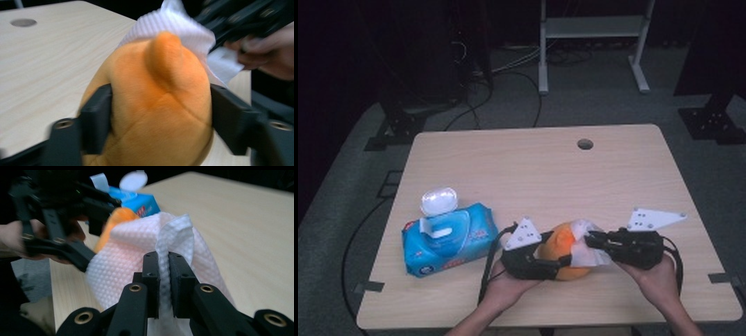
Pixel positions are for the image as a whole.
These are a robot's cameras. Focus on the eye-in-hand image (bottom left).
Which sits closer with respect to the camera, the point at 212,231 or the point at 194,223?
the point at 212,231

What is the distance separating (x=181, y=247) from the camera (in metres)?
0.111

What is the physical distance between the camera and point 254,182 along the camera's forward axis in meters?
1.352

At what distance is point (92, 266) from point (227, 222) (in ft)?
1.094

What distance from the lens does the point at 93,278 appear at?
0.346ft

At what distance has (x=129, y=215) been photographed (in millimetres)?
140

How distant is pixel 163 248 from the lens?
9.9 cm

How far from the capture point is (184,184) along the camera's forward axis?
0.557 meters

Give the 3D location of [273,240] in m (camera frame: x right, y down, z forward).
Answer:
(0.234, -0.023, 0.278)

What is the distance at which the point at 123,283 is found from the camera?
104 millimetres

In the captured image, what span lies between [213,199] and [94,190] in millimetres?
366

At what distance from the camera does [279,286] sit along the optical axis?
0.691 ft

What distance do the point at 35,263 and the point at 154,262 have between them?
67.66 inches

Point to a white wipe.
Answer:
(138, 270)

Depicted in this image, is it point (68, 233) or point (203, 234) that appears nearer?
point (68, 233)

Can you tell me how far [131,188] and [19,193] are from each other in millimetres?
279

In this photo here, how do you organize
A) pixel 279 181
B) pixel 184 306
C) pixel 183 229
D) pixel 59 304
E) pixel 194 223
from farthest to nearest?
pixel 279 181 → pixel 194 223 → pixel 59 304 → pixel 183 229 → pixel 184 306

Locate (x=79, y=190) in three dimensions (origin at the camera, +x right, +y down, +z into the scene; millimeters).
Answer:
(-79, -73, 176)
